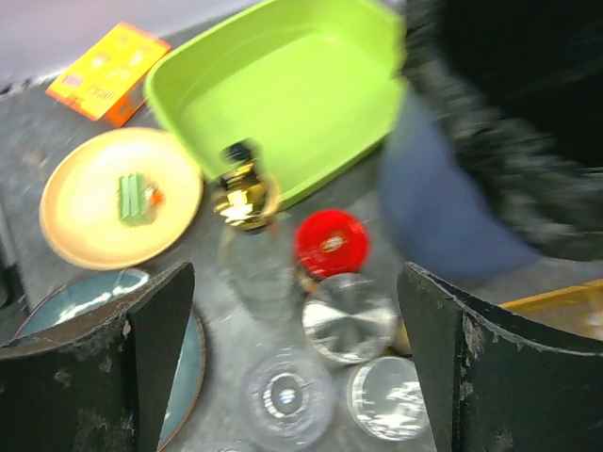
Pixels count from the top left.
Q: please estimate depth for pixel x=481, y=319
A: Roughly 88 millimetres.
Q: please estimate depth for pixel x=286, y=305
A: Roughly 429 millimetres.
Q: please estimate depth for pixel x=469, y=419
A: Roughly 89 millimetres.
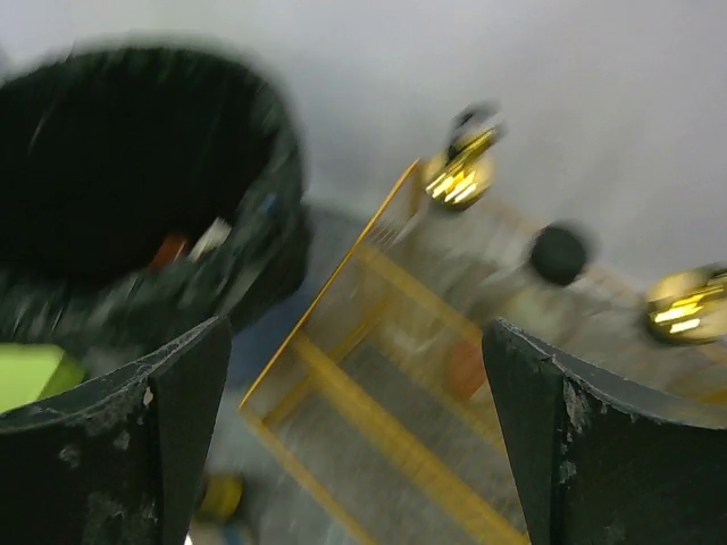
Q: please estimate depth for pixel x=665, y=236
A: Roughly 462 millimetres.
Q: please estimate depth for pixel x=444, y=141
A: Roughly 473 millimetres.
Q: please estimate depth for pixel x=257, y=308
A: Roughly 308 millimetres.
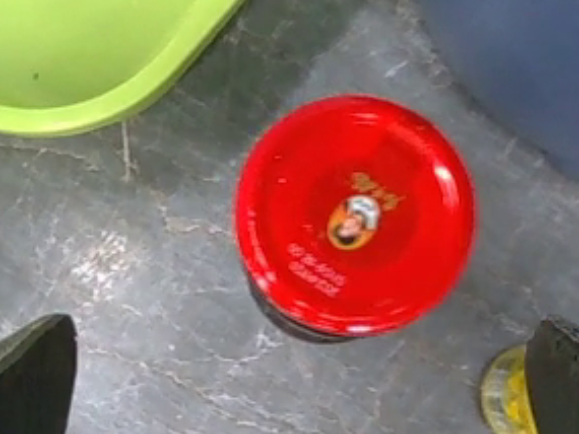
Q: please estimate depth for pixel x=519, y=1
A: Roughly 247 millimetres.
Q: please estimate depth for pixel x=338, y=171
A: Roughly 216 millimetres.
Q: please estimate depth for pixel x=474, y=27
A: Roughly 291 millimetres.
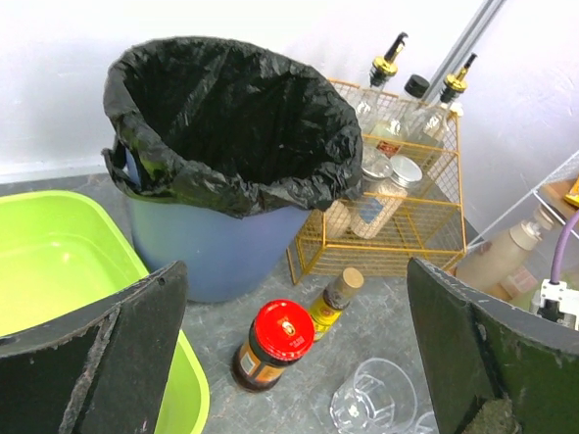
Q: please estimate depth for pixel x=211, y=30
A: Roughly 566 millimetres.
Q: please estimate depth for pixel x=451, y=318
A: Roughly 104 millimetres.
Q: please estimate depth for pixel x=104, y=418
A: Roughly 89 millimetres.
